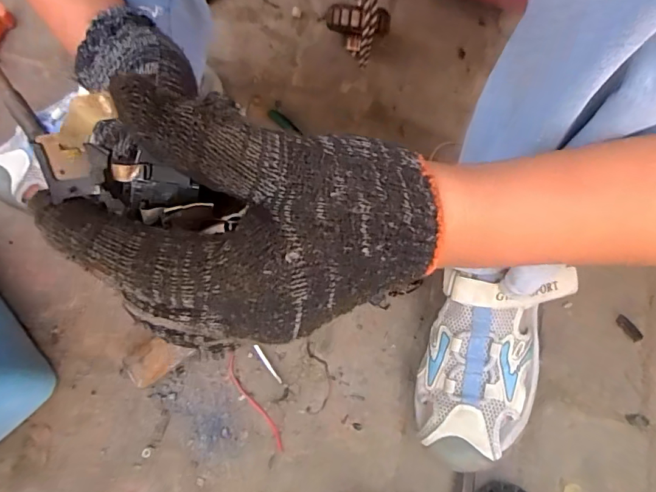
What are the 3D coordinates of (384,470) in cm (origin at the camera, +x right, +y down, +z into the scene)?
(5.5, 22.1, 44.7)

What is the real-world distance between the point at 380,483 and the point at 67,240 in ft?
1.32

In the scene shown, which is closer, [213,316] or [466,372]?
[213,316]

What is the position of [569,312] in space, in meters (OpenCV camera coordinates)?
(0.262, 0.072, 0.494)

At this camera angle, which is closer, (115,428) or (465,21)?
(115,428)

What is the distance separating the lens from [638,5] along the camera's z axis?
0.15 metres

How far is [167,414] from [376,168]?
396 millimetres

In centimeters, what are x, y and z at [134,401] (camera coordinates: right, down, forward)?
(-19.4, 15.6, 45.6)

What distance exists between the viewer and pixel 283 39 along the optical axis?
1.982ft

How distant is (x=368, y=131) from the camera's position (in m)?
0.56

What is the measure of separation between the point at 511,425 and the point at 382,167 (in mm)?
343

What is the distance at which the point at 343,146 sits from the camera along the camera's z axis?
6.46 inches

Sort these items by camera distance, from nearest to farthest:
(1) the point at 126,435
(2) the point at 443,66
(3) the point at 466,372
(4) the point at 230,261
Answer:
1. (4) the point at 230,261
2. (3) the point at 466,372
3. (1) the point at 126,435
4. (2) the point at 443,66

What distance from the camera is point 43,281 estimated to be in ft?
1.58

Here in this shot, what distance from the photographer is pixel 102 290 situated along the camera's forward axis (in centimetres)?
48.4

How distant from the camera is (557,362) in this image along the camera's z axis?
48.2 centimetres

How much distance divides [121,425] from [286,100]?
41.0cm

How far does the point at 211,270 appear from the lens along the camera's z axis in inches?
5.47

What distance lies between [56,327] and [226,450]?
0.719ft

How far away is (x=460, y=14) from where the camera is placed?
0.62 m

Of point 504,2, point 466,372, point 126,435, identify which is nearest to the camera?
point 466,372

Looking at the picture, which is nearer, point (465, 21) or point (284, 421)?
point (284, 421)

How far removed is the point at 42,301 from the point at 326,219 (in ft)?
1.47
